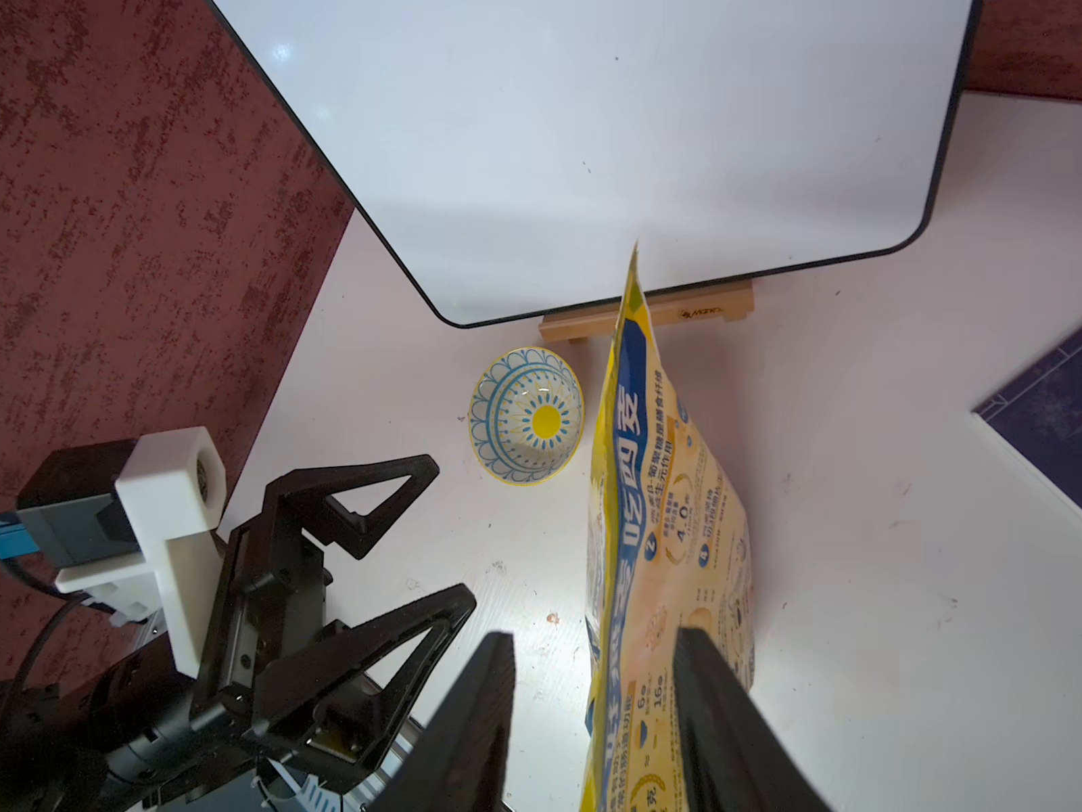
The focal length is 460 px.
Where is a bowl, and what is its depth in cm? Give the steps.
Pixel: (527, 415)
Opposite edges: (468, 416), (583, 416)
Apparent span = 583 - 468 = 115 px
Actual span ~ 11.2 cm
Distance = focal length * actual span / apparent span = 460 * 11.2 / 115 = 44.8 cm
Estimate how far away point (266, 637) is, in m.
0.202
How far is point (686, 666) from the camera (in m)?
0.087
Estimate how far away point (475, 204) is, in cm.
35.8
